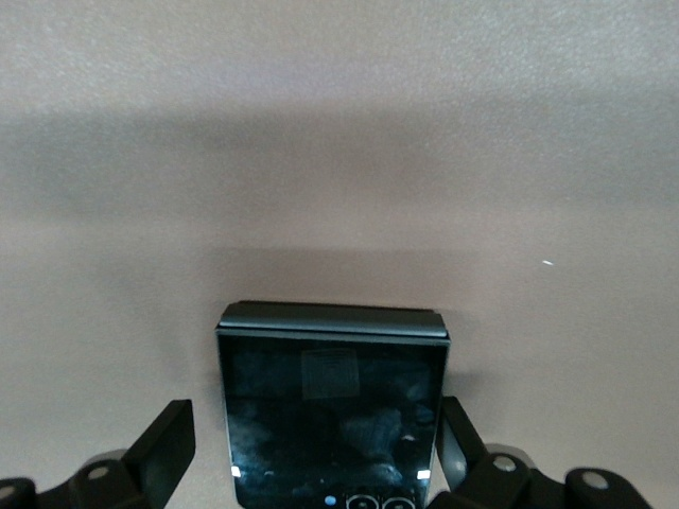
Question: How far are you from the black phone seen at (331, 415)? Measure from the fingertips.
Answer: roughly 2.9 cm

